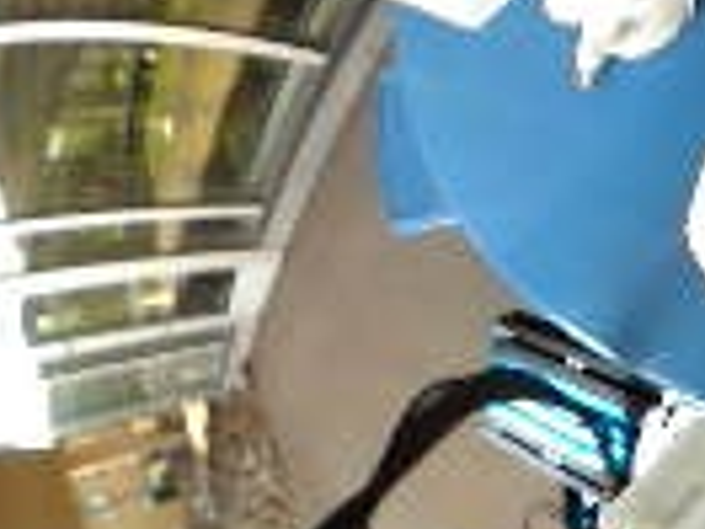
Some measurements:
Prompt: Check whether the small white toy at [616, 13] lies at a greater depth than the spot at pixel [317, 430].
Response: no

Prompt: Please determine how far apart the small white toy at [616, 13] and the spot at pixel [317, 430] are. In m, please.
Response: 3.091 meters

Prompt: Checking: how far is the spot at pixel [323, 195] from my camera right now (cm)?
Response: 253.8 centimeters

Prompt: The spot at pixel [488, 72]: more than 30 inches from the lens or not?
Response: no

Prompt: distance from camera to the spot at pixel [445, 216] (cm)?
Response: 95.3 centimeters

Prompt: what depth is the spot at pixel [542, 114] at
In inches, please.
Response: 14.4 inches

